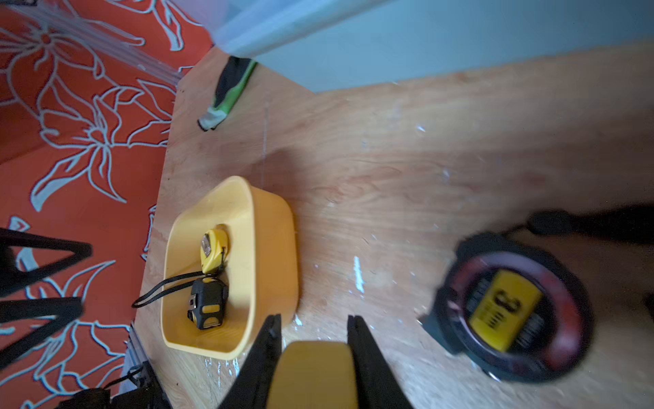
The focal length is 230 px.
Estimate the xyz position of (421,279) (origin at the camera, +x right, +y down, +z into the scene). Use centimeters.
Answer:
(7.4, 5.4, 16.7)

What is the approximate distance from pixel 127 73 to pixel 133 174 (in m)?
0.28

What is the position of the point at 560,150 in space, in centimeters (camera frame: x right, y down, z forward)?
(13.6, -2.6, 12.9)

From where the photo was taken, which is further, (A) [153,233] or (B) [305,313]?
(A) [153,233]

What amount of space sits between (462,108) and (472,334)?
0.14 meters

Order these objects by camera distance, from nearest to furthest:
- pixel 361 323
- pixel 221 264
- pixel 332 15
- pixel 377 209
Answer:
pixel 361 323 → pixel 332 15 → pixel 377 209 → pixel 221 264

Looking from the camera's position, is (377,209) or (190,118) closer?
(377,209)

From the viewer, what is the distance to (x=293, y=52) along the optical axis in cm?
18.1

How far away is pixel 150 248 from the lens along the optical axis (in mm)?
664

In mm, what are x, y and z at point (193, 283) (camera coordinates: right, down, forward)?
(-194, 120, 349)

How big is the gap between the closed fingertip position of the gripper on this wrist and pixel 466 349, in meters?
0.08

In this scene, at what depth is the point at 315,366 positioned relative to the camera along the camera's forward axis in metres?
0.07

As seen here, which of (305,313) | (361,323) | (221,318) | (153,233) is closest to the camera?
(361,323)

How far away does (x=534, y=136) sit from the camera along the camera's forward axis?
0.451 feet

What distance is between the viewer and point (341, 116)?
245 mm

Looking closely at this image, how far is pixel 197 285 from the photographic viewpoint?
1.096 feet

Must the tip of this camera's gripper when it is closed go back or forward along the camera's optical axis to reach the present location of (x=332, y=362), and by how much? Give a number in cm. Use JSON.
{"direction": "back", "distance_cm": 2.7}

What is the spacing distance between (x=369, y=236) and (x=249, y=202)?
115 mm

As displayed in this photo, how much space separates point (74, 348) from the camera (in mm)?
609

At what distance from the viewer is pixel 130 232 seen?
27.19 inches

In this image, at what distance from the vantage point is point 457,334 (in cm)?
11.8

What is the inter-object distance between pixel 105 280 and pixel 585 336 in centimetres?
92.4

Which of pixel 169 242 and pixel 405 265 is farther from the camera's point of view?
pixel 169 242

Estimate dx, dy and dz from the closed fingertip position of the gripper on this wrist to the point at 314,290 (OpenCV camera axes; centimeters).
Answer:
(-0.6, 3.5, 13.7)

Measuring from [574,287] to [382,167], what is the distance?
13.4cm

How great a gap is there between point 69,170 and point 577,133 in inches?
36.63

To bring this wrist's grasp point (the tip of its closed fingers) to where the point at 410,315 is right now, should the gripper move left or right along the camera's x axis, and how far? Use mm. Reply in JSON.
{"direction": "right", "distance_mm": 66}
